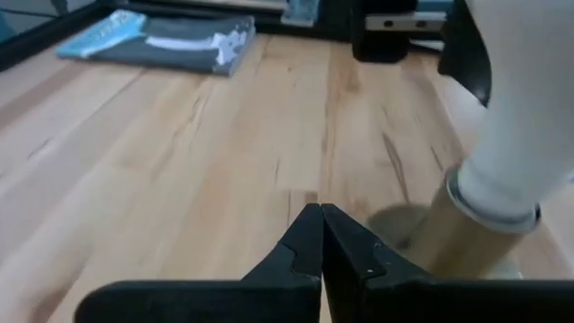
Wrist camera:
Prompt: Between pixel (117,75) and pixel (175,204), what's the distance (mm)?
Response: 226 millimeters

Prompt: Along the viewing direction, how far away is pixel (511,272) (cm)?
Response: 18.9 centimeters

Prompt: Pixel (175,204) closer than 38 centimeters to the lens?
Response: yes

